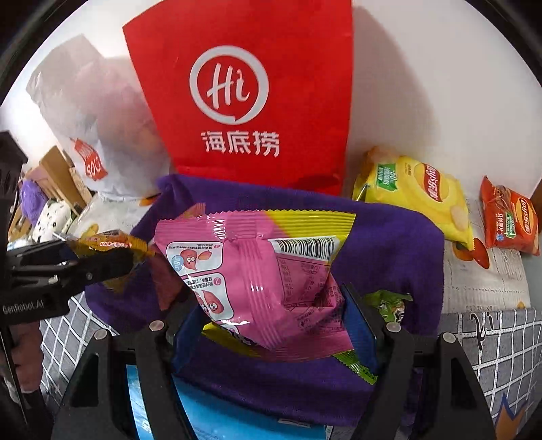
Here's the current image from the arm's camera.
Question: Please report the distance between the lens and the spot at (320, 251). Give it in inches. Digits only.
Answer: 3.9

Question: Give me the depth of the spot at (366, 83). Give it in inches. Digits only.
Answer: 7.8

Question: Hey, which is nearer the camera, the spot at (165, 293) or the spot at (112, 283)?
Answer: spot at (112, 283)

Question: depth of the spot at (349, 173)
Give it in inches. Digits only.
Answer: 11.8

